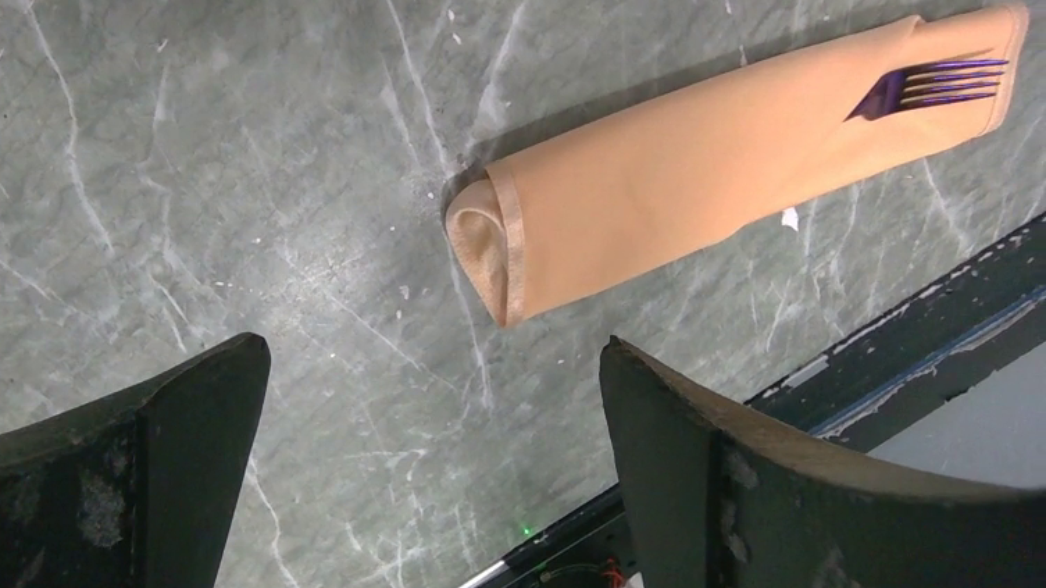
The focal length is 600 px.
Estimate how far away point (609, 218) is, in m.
0.27
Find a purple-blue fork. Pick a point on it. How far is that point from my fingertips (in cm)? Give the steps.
Where the fingertips would meet: at (430, 346), depth: about 14.9 cm
Purple-blue fork: at (936, 84), depth: about 28.7 cm
Forward = object depth - fingertip depth = 28.7 - 14.9 = 13.8 cm
Right of the fingertips: about 24.0 cm
Down from the fingertips: about -11.1 cm
Distance = sqrt(forward^2 + right^2 + down^2) = sqrt(13.8^2 + 24.0^2 + (-11.1)^2) = 29.8 cm
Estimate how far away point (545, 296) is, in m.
0.29
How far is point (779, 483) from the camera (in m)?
0.07
